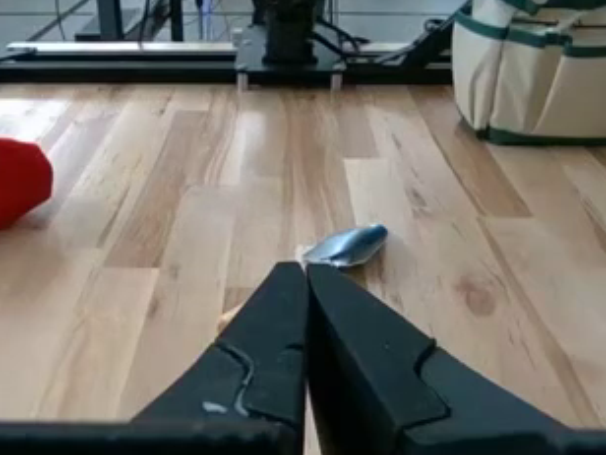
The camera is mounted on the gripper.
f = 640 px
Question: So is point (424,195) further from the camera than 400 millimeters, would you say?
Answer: Yes.

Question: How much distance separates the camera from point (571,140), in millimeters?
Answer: Approx. 601 millimeters.

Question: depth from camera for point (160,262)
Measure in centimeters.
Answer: Approx. 42.0 centimeters.

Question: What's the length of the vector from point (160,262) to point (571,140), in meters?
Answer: Approx. 0.399 meters.

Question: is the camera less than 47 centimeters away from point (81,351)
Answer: Yes.

